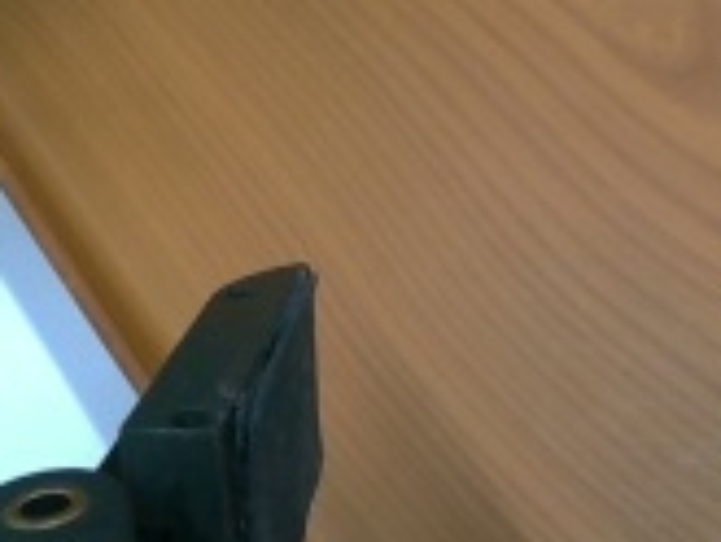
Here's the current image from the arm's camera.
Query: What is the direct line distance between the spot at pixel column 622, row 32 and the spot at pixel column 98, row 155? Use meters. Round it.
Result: 0.10 m.
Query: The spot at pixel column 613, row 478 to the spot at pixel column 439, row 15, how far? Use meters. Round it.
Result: 0.10 m.
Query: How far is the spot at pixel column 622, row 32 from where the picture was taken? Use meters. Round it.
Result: 0.19 m.
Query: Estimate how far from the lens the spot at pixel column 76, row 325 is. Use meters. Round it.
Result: 0.16 m.
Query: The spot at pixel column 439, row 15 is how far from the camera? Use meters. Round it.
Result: 0.19 m.
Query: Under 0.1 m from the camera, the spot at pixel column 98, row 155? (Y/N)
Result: N.
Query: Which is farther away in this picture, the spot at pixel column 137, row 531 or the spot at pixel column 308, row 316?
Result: The spot at pixel column 308, row 316.
